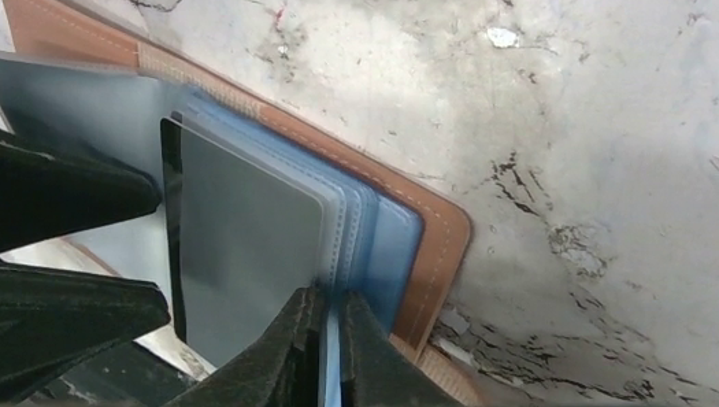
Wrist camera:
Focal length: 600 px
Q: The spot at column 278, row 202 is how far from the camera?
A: 146 millimetres.
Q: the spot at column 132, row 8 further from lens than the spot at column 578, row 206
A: Yes.
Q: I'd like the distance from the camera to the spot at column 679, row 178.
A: 98 millimetres.
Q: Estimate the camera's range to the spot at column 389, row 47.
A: 120 millimetres.
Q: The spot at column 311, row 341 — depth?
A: 111 millimetres.
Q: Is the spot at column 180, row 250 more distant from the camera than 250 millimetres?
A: No.
